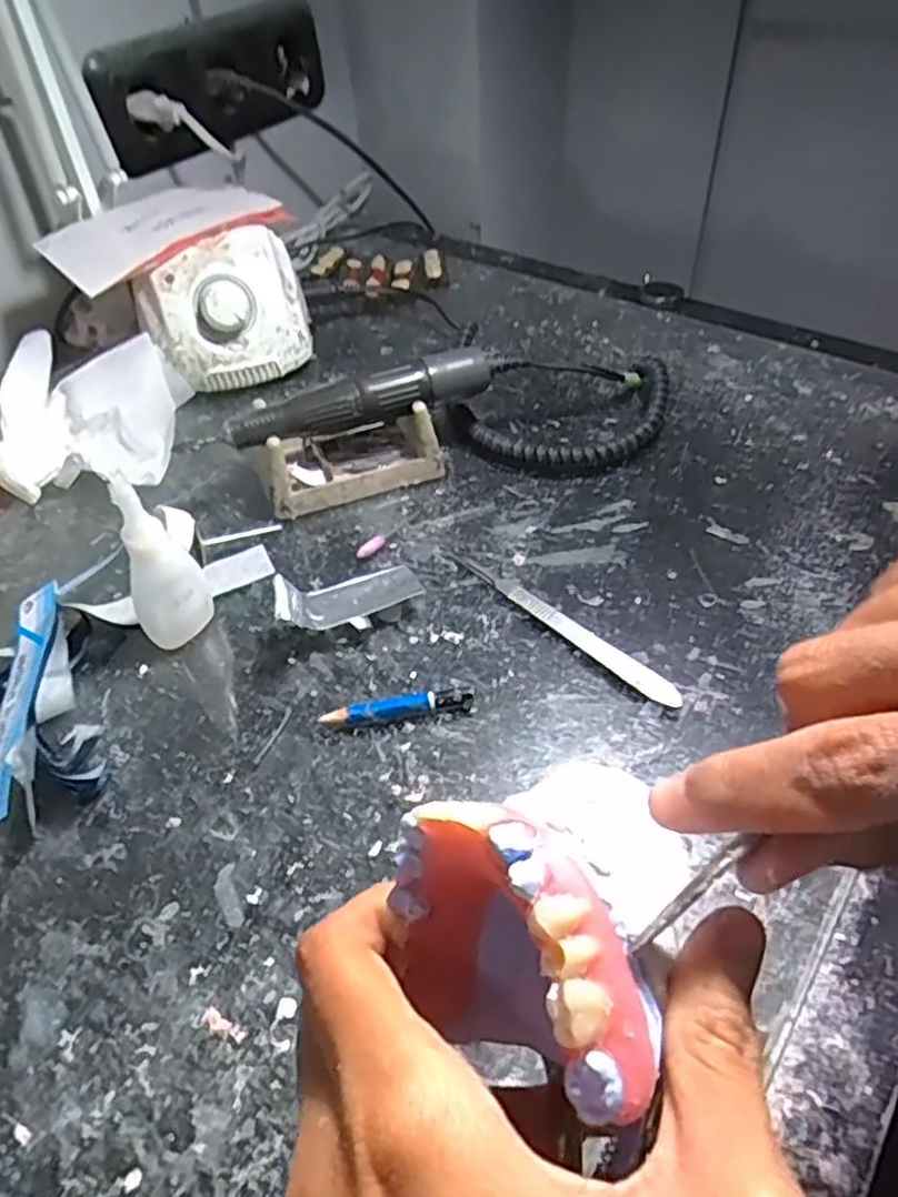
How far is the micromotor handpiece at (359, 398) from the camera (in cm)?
41.3
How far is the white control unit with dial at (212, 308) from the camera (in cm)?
50.3
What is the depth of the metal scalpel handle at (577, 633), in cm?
34.8
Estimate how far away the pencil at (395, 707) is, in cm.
31.5
